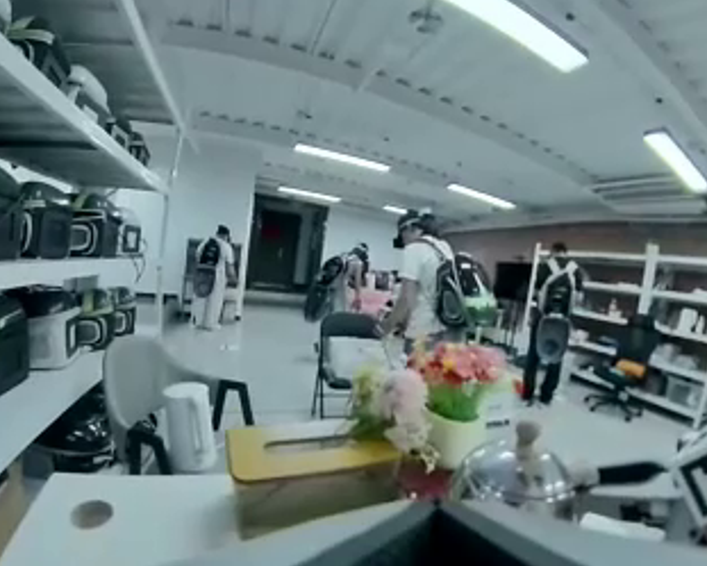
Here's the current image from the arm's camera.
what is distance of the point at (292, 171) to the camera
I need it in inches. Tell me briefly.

The depth of the point at (292, 171) is 196.1 inches.

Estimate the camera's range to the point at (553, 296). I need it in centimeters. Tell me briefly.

In camera coordinates, the point at (553, 296) has a depth of 281.8 centimeters.

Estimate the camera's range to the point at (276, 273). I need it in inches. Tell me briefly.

Seen from the camera, the point at (276, 273) lies at a depth of 205.6 inches.

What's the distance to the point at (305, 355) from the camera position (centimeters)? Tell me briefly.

From the viewpoint of this photo, the point at (305, 355) is 392.4 centimeters away.

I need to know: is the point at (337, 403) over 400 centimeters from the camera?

No

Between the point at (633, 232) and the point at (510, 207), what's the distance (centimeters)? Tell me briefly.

The distance from the point at (633, 232) to the point at (510, 207) is 183.8 centimeters.

